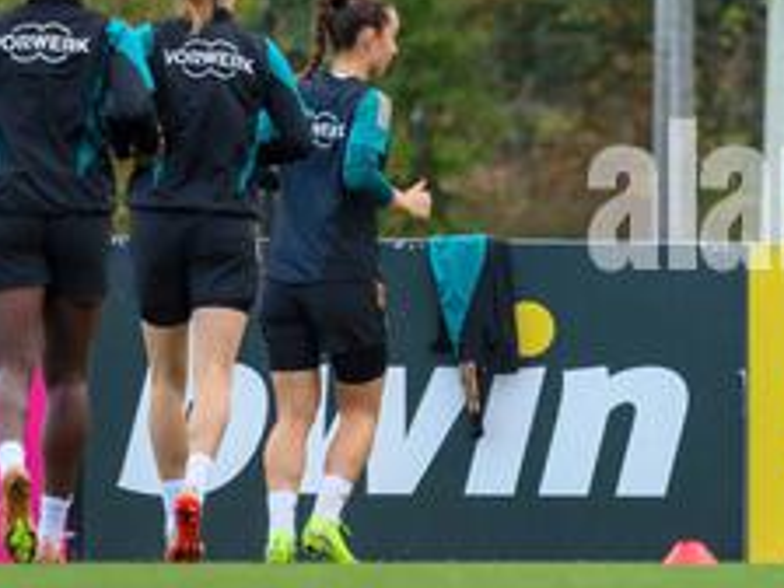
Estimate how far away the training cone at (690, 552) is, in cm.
1753.9
